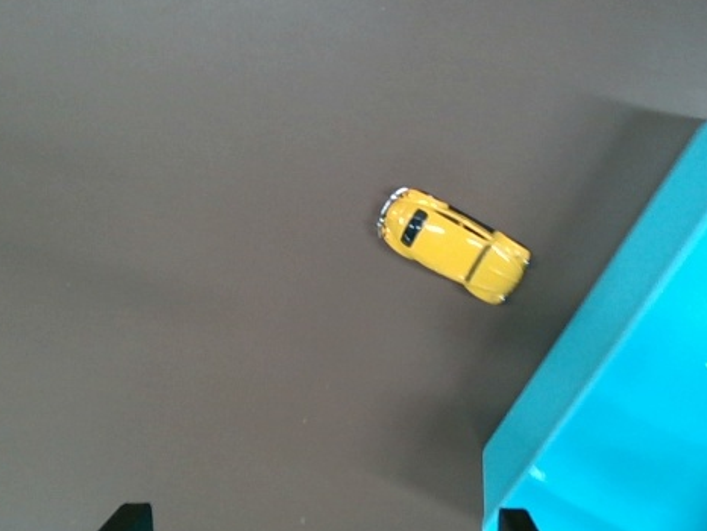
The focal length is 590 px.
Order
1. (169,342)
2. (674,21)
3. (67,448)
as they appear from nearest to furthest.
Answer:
(674,21) → (169,342) → (67,448)

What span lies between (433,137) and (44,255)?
305 mm

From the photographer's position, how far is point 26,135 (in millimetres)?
435

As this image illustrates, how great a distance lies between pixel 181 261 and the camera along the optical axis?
44.6cm

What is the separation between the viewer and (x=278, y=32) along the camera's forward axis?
1.326 ft

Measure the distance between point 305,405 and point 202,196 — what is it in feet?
0.587

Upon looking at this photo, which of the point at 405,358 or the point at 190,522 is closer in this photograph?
the point at 405,358

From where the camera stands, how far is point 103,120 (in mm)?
428

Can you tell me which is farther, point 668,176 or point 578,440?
point 578,440

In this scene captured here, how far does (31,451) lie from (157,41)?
0.352m

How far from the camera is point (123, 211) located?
0.441 meters

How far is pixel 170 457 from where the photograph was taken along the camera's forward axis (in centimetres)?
48.5

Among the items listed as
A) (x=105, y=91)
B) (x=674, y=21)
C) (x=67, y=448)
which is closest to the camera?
(x=674, y=21)

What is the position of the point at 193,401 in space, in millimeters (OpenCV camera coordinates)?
(-129, 110, 471)

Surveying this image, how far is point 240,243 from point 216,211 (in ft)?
0.094

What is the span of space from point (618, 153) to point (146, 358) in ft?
1.254

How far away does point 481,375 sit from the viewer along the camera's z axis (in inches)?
17.51

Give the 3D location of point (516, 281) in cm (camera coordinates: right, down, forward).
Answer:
(11.3, 1.2, 40.5)

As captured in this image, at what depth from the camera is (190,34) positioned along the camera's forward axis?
16.12 inches

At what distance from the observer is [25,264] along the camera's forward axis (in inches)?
18.02

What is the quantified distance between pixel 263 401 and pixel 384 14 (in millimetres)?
297

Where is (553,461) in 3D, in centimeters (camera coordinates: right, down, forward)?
(16.0, 15.7, 45.4)

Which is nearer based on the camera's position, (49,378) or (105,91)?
(105,91)
